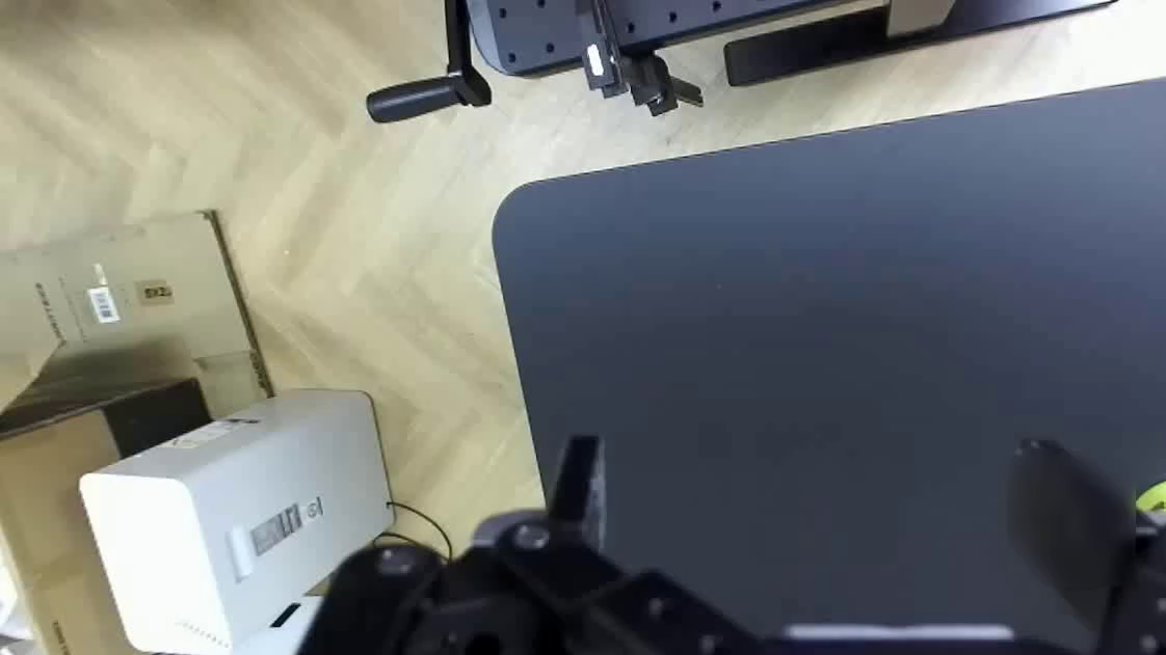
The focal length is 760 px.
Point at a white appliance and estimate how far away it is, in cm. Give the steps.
Position in the image: (233, 512)
Edges: (209, 425), (285, 608)
Size in the image = √((285 − 209)² + (608 − 425)²) = 198 px
Physical size ≈ 37.5 cm
Depth = focal length × physical size ÷ size in the image = 760 × 37.5 ÷ 198 = 143.9 cm
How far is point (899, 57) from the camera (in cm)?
121.7
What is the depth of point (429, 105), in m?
0.585
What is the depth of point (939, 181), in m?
0.605
